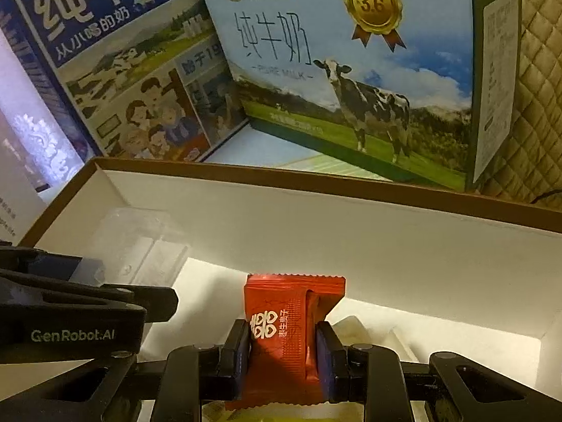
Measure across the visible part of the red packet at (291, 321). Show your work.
Real span ≈ 4.9 cm
Endpoints: (285, 402), (295, 274)
Apparent span = sqrt((295 - 285)^2 + (402 - 274)^2) = 128 px
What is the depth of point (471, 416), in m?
0.060
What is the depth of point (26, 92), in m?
1.140
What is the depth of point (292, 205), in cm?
20.9
